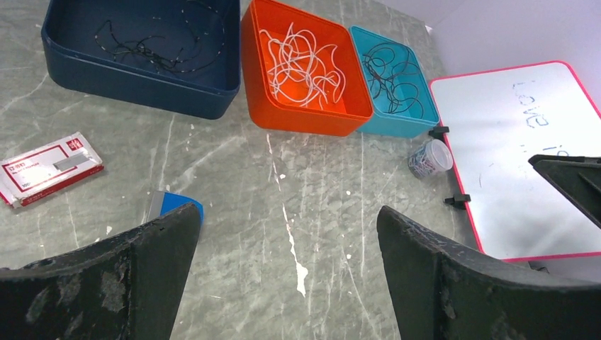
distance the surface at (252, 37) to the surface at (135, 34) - 5.7 inches.
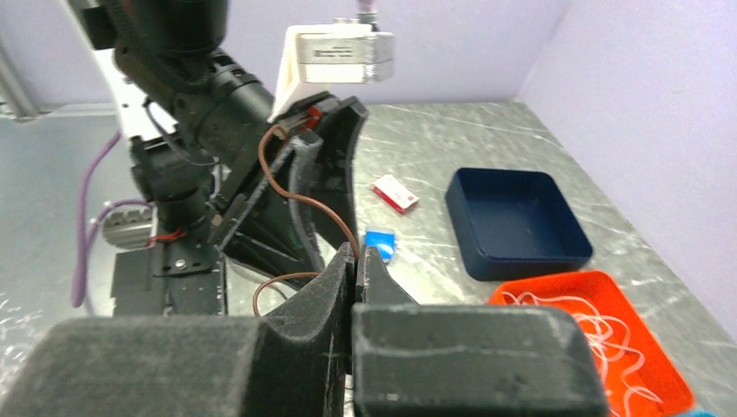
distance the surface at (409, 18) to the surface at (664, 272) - 25.0 inches.
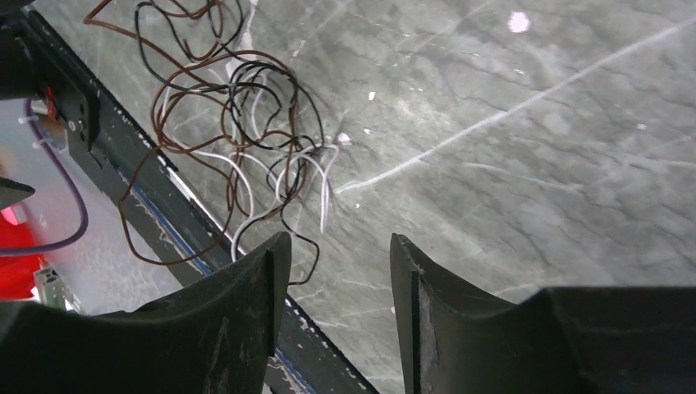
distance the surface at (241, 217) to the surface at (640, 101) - 9.4 inches.
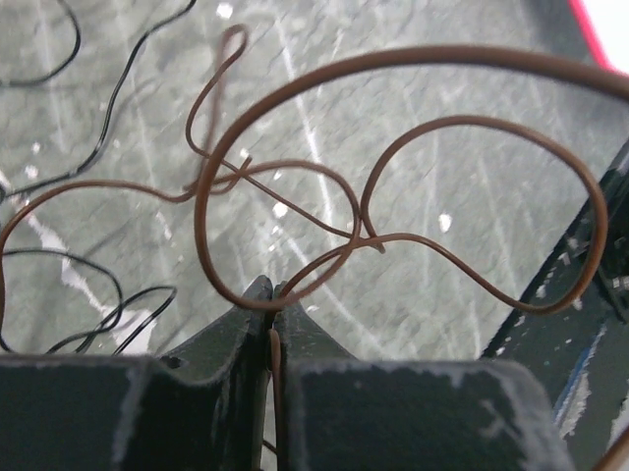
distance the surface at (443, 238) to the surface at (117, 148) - 6.9 inches.
